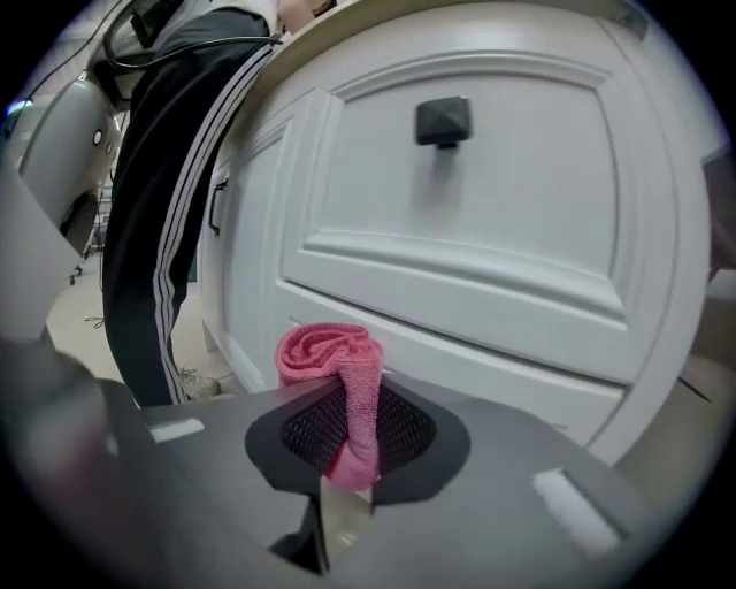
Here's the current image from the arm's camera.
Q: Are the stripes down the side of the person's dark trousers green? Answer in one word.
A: White
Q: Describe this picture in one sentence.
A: A gripper holds a rolled or folded pink cloth in front of white cabinetry, with a person in dark striped trousers standing to the left.
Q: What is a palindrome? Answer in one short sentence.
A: A palindrome is a word or phrase that reads the same forwards and backwards.
Q: For this image, determine the depth of pixel column 321, row 176. Use a full sentence.
A: The z-distance from the camera to pixel column 321, row 176 is 13.3 cm.
